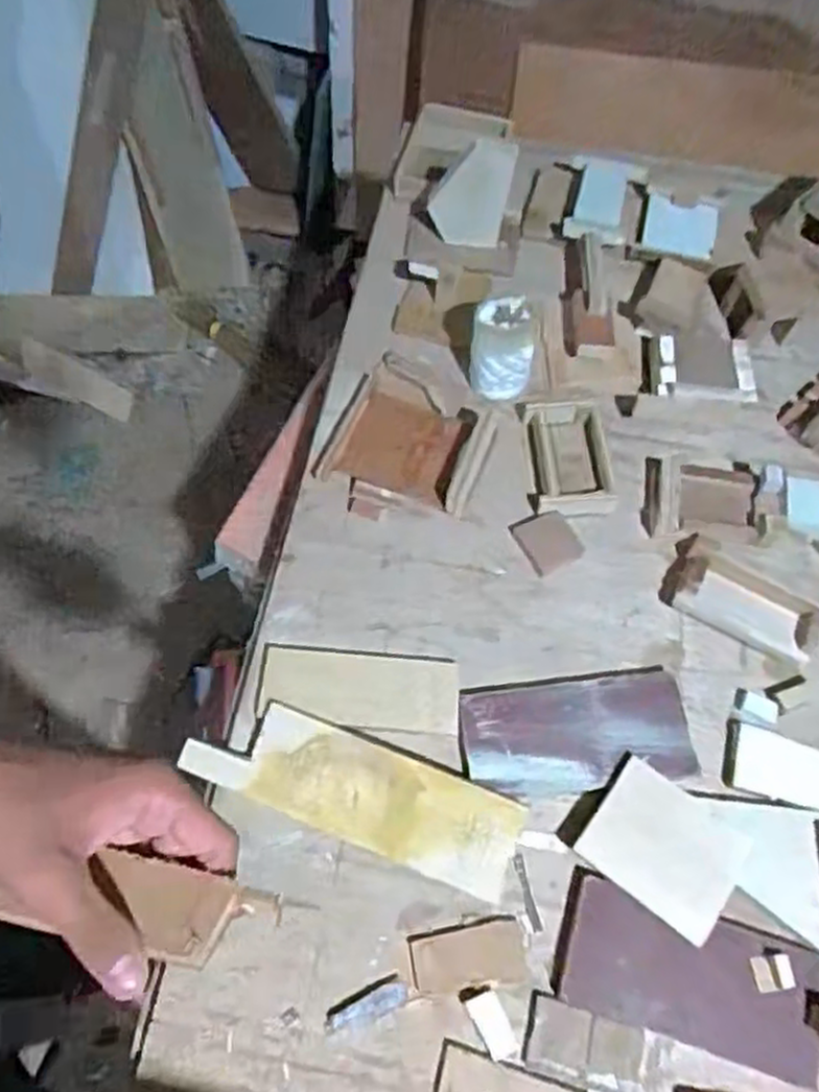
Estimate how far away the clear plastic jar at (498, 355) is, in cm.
80.4
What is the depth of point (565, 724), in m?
0.68
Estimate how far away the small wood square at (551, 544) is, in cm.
77.7
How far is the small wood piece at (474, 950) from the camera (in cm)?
62.1
